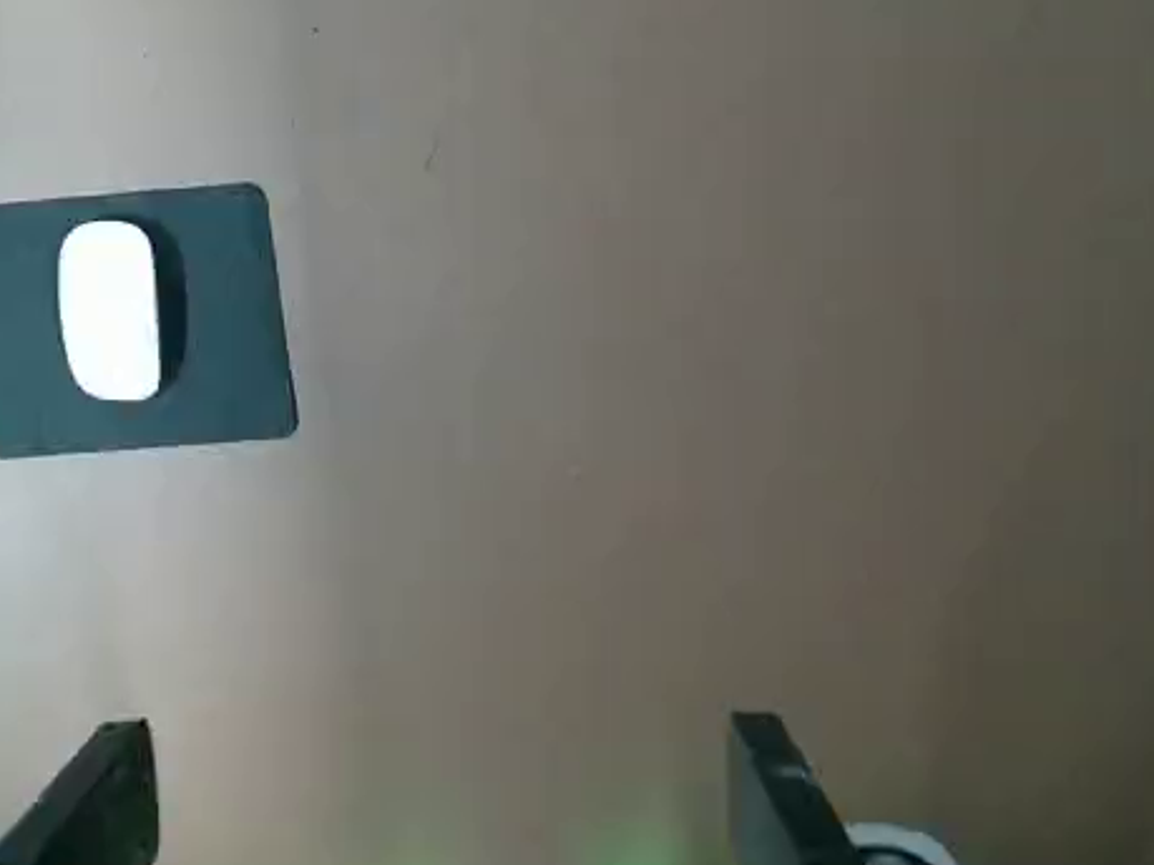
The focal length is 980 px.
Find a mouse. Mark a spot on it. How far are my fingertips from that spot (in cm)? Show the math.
Where the fingertips would meet: at (450, 725), depth ≈ 15.6 cm
Mouse: at (111, 305), depth ≈ 59.8 cm
Forward = object depth - fingertip depth = 59.8 - 15.6 = 44.2 cm
Right of the fingertips ≈ -23.3 cm
Down from the fingertips ≈ -10.3 cm
Straight-line distance = sqrt(forward^2 + right^2 + down^2) = sqrt(44.2^2 + (-23.3)^2 + (-10.3)^2) = 51.0 cm
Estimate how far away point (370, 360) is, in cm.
62.4
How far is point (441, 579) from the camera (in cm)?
66.1
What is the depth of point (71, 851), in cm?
11.2
